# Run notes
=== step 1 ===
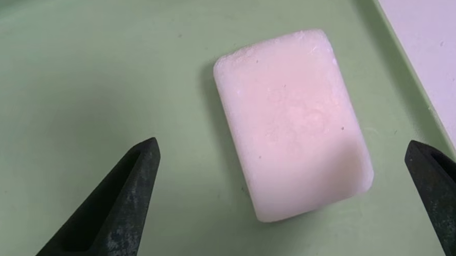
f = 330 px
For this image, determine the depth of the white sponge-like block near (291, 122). 15.3 centimetres.
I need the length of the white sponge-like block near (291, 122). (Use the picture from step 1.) 8.2 centimetres.
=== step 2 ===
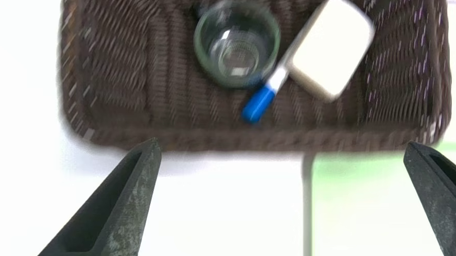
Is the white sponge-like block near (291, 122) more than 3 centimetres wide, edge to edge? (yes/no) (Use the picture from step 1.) Yes.
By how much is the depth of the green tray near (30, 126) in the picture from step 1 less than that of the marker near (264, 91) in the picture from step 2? 15.4 centimetres.
